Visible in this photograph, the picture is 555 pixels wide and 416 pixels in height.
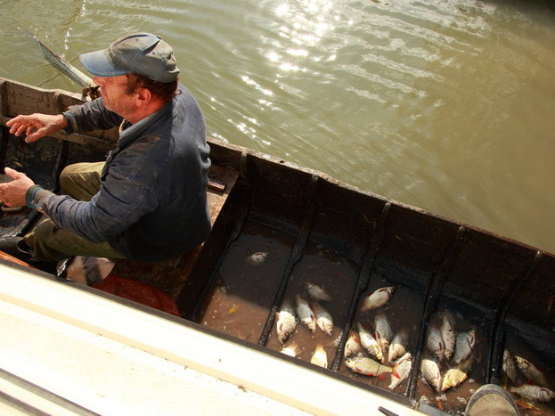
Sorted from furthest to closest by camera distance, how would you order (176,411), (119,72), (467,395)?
(467,395) > (119,72) > (176,411)

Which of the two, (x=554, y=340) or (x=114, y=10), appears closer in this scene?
(x=554, y=340)

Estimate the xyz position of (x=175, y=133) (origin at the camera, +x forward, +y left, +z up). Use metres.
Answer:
(2.70, 0.62, 0.46)

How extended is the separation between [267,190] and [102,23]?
19.7ft

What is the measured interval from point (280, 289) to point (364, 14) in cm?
714

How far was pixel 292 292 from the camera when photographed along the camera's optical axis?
14.0 ft

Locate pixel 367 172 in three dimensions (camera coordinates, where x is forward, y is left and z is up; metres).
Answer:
(6.72, -1.38, 0.55)

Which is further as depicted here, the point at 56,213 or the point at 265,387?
the point at 56,213

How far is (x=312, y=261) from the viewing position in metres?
4.48

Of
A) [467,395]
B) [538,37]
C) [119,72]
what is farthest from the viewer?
[538,37]

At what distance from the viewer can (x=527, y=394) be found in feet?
12.3

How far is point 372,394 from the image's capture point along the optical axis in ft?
6.72

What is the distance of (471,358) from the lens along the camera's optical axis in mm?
3985

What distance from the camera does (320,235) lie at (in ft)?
15.1

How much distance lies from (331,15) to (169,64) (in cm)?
735

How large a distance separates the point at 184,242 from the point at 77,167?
4.41 feet

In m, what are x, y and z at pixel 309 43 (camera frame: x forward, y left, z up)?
(8.44, -0.62, 3.17)

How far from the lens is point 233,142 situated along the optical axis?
6858 mm

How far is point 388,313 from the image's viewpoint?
4184 millimetres

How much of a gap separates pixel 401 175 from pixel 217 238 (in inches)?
139

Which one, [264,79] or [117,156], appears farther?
[264,79]

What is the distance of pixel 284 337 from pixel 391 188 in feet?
11.2

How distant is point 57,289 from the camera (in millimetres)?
2158
